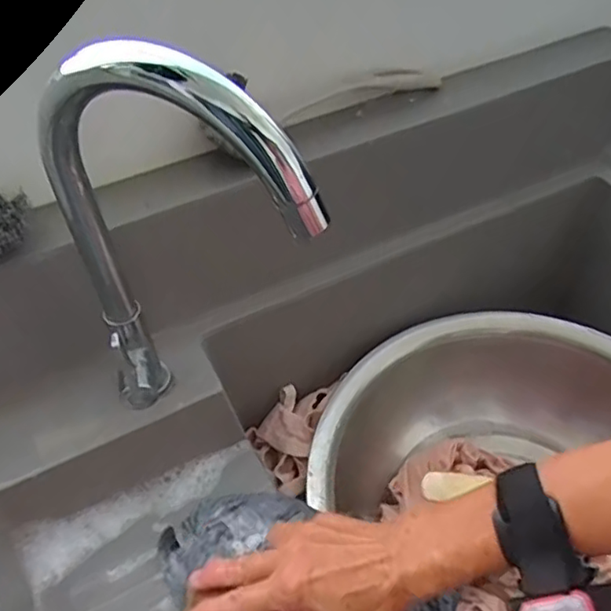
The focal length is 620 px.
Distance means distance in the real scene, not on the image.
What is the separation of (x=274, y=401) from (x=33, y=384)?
0.244 m

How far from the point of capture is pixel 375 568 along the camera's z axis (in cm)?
36.8

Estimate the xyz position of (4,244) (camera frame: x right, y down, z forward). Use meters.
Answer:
(-0.220, -0.044, 0.452)

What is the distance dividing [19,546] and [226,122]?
40.6 cm

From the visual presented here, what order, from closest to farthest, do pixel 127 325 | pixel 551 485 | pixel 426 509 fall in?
pixel 551 485 → pixel 426 509 → pixel 127 325

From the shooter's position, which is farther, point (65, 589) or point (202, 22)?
point (202, 22)

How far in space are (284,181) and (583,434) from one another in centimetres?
56.6

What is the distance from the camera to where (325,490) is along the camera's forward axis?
0.575 m

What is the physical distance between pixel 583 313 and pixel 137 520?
1.727 feet

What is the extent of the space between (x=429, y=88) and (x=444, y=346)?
0.923 ft

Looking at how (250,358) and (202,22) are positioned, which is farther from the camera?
(250,358)

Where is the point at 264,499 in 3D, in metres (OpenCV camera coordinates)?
(-0.034, 0.162, 0.517)

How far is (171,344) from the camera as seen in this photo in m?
0.564

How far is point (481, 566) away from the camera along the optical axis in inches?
13.55

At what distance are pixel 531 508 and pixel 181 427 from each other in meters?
0.337

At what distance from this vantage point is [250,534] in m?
0.500

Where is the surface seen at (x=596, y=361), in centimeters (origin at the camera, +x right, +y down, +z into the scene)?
(33.0, 6.4, 70.2)

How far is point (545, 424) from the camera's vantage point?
72.3cm

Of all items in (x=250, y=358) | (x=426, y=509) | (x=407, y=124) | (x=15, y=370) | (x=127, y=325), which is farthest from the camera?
(x=250, y=358)

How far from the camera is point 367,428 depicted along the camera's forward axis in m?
0.661

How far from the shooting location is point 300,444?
0.608m

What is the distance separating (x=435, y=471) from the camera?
25.33 inches

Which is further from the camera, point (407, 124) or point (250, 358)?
point (250, 358)
